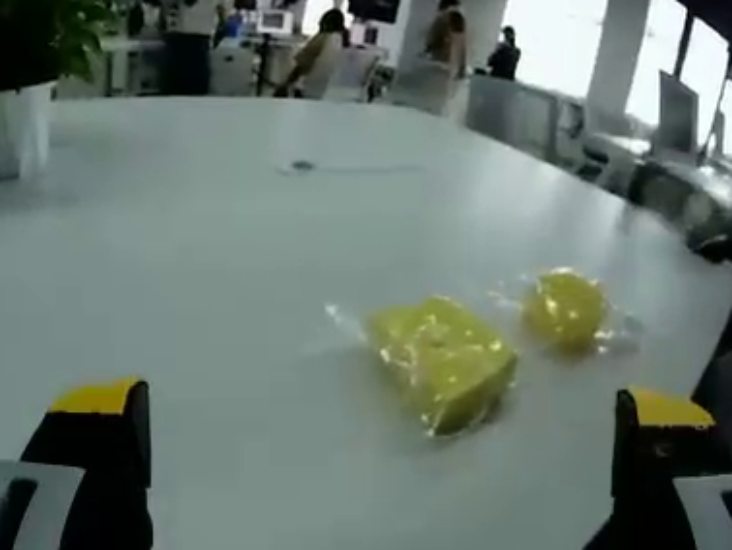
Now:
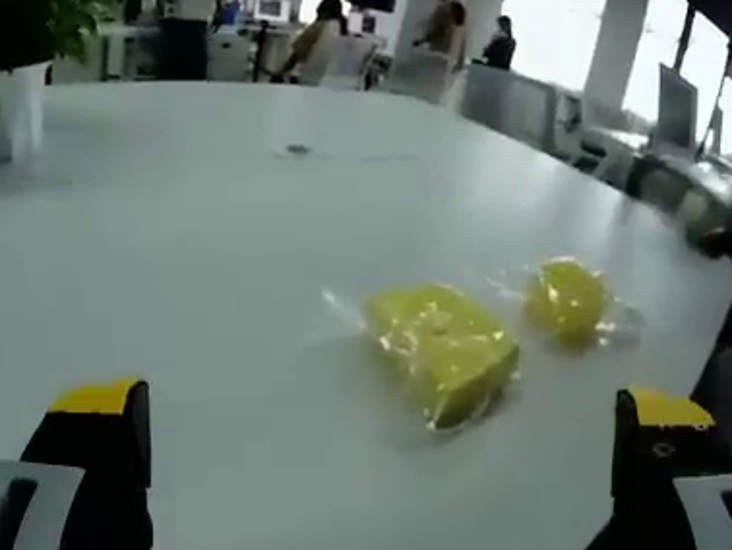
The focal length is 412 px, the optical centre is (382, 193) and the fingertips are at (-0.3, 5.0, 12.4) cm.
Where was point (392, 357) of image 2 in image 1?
[392, 369]
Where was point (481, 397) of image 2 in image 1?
[478, 406]
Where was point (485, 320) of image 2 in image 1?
[482, 330]
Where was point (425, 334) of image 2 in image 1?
[424, 346]
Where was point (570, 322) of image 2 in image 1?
[568, 332]
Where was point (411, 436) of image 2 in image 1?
[410, 444]
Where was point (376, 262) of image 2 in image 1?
[378, 276]
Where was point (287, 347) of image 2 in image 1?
[291, 359]
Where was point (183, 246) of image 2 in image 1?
[189, 262]
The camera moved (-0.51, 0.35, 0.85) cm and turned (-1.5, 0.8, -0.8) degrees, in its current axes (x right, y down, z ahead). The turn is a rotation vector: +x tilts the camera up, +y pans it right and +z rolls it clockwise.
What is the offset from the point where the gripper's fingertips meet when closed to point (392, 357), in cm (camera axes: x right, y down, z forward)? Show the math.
Same point in image 1: (392, 369)
Lens distortion: small
With the camera's turn undone = (392, 369) rotated by (1.5, -0.8, 0.8) degrees = (384, 356)
Parallax in x = 384 - 392 = -8 px, too small to triangulate
Estimated depth ≈ 24.6 cm
Right of the camera ≈ 0.6 cm
Down from the camera ≈ 10.4 cm
From the fingertips = (right, down, depth) - fingertips = (0.6, 10.4, 24.6) - (-0.3, 5.0, 12.4) = (0.9, 5.4, 12.2) cm
Between the fingers? no
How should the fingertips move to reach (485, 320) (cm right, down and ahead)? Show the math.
Same point in image 1: (482, 330)
Lens distortion: too large to triangulate
Estimated depth ≈ 27.2 cm
Right of the camera ≈ 7.2 cm
Down from the camera ≈ 8.9 cm
From the fingertips = (right, down, depth) - fingertips = (7.2, 8.9, 27.2) - (-0.3, 5.0, 12.4) = (7.5, 3.9, 14.8) cm
Between the fingers? no
